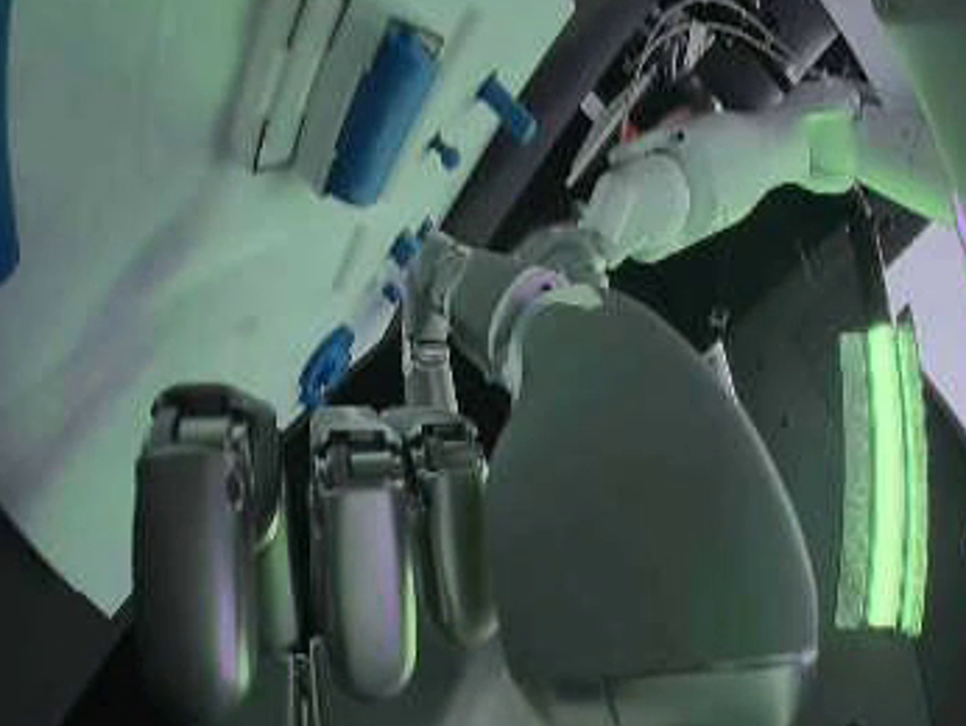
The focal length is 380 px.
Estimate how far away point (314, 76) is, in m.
0.11
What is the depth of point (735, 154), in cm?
37.8
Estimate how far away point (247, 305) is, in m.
0.17
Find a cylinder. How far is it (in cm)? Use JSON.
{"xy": [383, 113], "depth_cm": 12.7}
